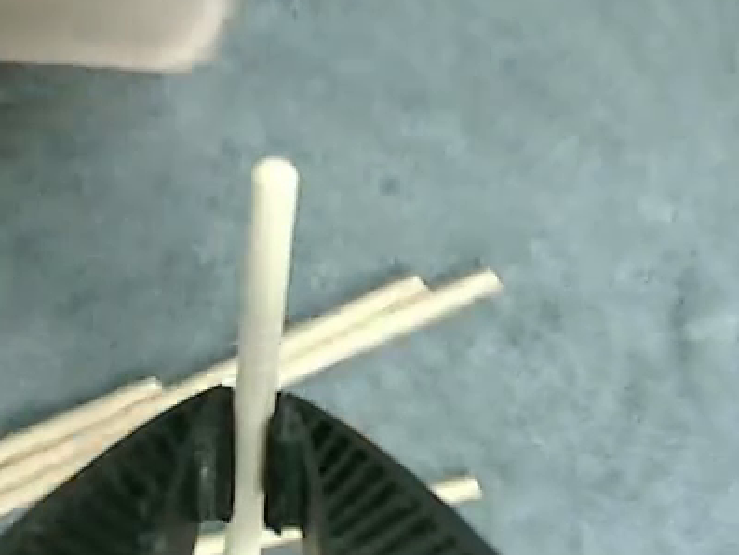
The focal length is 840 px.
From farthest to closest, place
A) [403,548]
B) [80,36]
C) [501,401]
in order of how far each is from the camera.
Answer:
[501,401] > [80,36] > [403,548]

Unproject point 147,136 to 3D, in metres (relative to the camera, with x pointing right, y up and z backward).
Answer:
(-0.060, 0.038, -0.223)

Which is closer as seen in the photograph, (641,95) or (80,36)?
(80,36)

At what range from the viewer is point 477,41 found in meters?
0.24

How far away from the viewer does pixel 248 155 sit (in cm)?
22.6

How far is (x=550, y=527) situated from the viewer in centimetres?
23.6

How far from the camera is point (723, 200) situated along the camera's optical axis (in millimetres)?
245

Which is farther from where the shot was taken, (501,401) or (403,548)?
(501,401)

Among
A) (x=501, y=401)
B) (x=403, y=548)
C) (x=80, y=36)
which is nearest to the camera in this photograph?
(x=403, y=548)

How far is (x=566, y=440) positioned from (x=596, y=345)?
0.090 ft

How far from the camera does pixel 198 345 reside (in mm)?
223

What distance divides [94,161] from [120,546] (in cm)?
15.0

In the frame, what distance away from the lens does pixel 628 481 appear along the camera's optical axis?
0.24 metres

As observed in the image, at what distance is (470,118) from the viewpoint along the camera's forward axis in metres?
0.23

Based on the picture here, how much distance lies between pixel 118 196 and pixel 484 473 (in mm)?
125

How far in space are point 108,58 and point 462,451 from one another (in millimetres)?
143

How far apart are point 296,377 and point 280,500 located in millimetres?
109

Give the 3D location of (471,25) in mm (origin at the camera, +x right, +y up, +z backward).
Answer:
(28, 71, -236)

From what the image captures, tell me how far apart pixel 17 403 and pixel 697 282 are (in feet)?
0.62

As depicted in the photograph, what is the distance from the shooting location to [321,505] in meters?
0.10

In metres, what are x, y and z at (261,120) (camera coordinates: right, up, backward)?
(-0.030, 0.043, -0.227)

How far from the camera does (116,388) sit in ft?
0.72
